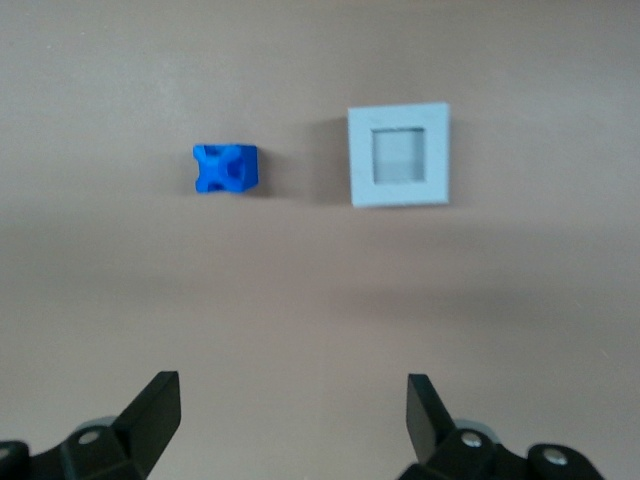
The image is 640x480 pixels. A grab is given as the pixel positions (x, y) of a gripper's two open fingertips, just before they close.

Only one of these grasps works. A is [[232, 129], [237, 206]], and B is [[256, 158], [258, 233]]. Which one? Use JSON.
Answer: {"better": "A", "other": "slips"}

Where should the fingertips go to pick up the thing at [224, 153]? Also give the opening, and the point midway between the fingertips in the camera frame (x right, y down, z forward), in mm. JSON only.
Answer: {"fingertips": [[184, 164], [261, 170]], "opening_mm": 77, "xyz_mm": [-100, -72, 380]}

